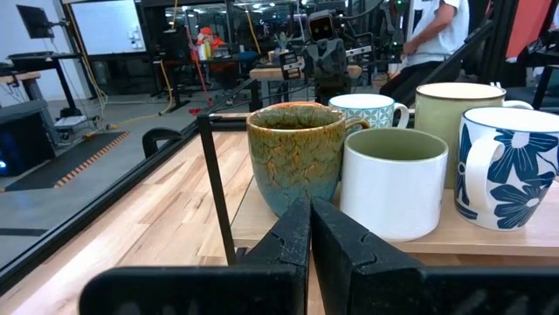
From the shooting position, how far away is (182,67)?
11.465ft

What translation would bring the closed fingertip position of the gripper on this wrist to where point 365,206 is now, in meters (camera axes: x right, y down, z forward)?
(0.067, 0.024, 0.150)

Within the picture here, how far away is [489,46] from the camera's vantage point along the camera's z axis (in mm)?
592

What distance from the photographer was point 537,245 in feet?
0.859

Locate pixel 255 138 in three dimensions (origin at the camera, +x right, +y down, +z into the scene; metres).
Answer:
(-0.025, -0.020, 0.267)

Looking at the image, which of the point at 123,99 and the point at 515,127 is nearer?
the point at 515,127

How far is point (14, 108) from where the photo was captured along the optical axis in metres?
2.206

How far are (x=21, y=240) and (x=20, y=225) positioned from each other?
0.525 ft

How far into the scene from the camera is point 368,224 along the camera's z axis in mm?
265

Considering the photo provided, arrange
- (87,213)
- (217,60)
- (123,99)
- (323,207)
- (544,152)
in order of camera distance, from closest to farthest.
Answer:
(323,207) → (544,152) → (87,213) → (217,60) → (123,99)

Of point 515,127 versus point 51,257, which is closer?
point 515,127

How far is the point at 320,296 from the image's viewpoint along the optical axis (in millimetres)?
278

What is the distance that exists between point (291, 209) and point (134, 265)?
32.0 centimetres

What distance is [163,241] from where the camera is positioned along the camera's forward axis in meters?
0.376

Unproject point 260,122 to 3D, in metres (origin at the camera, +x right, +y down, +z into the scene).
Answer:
(-0.023, -0.041, 0.306)

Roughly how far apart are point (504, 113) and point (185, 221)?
0.411m

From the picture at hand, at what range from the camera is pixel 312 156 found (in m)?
0.255

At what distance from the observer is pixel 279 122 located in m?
0.323

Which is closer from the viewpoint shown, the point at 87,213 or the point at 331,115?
the point at 331,115

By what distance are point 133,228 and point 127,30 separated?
3847 millimetres

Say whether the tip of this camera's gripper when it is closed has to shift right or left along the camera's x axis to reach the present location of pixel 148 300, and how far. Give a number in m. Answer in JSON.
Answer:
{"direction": "left", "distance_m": 0.027}

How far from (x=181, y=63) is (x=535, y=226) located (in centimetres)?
353.5

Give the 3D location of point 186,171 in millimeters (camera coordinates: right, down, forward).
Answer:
(-190, 24, 562)

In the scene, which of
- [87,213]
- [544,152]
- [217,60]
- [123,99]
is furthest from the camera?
[123,99]

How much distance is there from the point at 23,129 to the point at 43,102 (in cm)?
36.1

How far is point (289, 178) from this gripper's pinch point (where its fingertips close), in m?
0.154

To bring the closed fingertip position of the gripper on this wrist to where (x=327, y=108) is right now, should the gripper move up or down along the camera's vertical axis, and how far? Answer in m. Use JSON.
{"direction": "up", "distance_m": 0.076}
